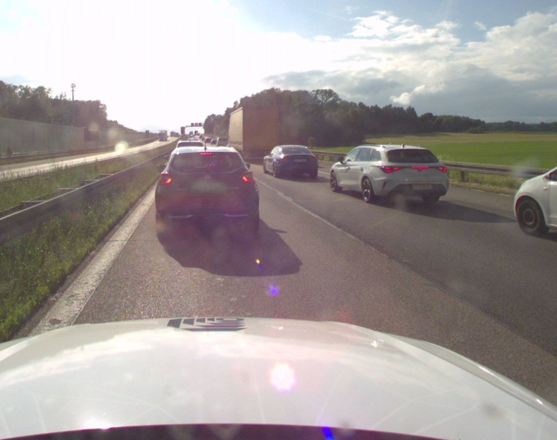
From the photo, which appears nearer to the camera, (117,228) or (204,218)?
(204,218)

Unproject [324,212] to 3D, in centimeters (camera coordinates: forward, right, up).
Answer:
(1036, 87, 19)

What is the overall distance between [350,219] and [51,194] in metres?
5.65

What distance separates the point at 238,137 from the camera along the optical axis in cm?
3603

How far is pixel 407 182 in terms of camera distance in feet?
37.2

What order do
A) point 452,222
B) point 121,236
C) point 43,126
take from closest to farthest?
point 121,236
point 452,222
point 43,126

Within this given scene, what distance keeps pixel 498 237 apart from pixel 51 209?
6.77m

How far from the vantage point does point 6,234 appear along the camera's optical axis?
4935 millimetres

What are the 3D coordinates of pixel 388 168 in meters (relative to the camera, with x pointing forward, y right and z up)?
(11.44, 2.45, 1.22)

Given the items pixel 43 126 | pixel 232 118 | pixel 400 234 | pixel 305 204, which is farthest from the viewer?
pixel 43 126

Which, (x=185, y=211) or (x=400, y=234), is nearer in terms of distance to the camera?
(x=185, y=211)

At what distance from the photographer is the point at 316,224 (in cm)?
884

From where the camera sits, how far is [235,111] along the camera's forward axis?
125 ft

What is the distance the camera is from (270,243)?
7.24m

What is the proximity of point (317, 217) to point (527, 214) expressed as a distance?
3.44 m

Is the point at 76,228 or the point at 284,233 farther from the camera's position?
the point at 284,233

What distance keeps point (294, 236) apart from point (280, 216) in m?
2.29

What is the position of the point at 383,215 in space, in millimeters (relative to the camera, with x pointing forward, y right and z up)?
(10042, 2010, 144)

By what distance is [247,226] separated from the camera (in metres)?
8.07

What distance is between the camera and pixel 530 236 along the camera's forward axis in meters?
8.23

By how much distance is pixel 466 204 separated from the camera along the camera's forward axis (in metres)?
12.0

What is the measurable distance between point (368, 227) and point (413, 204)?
3529 millimetres

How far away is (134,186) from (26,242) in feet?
26.9
